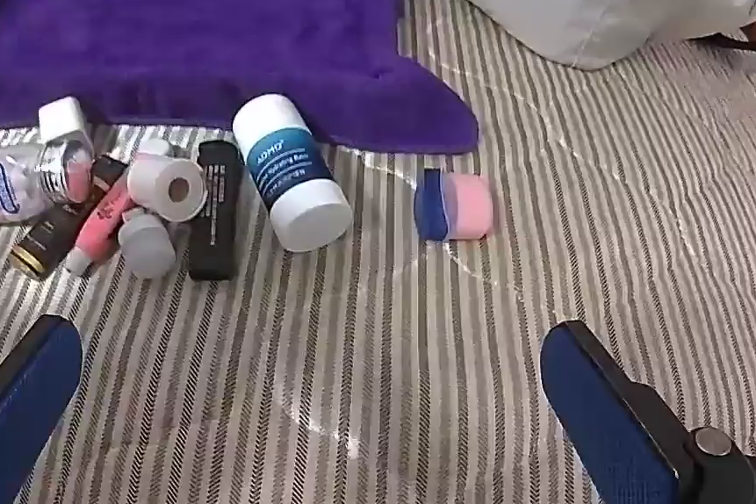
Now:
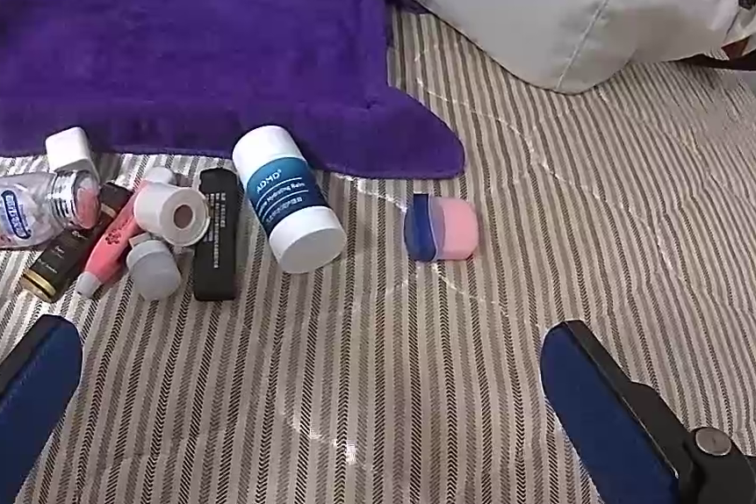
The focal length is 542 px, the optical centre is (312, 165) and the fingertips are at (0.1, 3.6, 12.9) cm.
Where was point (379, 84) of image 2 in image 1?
[389, 54]
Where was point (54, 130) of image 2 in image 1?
[47, 100]
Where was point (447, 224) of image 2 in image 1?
[460, 201]
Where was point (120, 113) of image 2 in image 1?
[117, 83]
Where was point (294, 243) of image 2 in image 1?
[296, 219]
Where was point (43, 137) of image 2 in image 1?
[36, 108]
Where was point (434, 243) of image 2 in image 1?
[445, 222]
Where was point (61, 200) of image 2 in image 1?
[51, 172]
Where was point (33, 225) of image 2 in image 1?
[23, 199]
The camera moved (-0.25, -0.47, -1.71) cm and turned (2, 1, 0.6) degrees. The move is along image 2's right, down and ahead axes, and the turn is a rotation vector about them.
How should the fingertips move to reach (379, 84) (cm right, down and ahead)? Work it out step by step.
Match in image 1: (389, 54)
Lens distortion: too large to triangulate
Estimated depth ≈ 31.6 cm
Right of the camera = (x − centre x) × depth / focal length = (379 − 312) × 31.6 / 542 = 3.9 cm
Down from the camera = (y − centre y) × depth / focal length = (84 − 165) × 31.6 / 542 = -4.7 cm
Offset = (right, down, depth) − fingertips = (3.9, -4.7, 31.6) − (0.1, 3.6, 12.9) = (3.8, -8.3, 18.7) cm
Would closing now pinch that exact spot? no
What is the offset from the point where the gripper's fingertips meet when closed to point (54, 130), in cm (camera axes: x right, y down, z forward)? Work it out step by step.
Match in image 1: (47, 100)
Lens distortion: too large to triangulate
Estimated depth ≈ 30.9 cm
Right of the camera ≈ -16.1 cm
Down from the camera ≈ -2.2 cm
Offset = (right, down, depth) − fingertips = (-16.1, -2.2, 30.9) − (0.1, 3.6, 12.9) = (-16.2, -5.8, 18.0) cm
Would closing now pinch that exact spot? no
